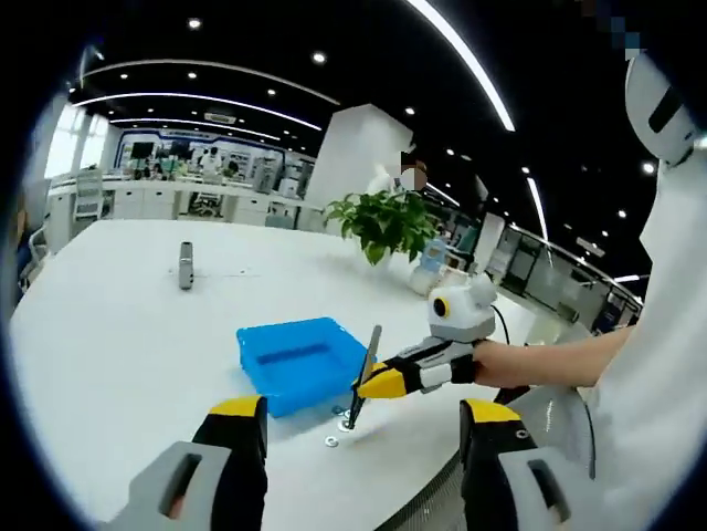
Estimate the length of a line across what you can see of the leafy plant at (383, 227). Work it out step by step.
Physical span: about 33.8 cm
Opposite edges: (341, 230), (434, 224)
Span in the image = sqrt((434 - 341)^2 + (230 - 224)^2) = 93 px
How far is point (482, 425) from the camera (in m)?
0.08
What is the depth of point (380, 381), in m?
0.22
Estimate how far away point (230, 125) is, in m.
3.96
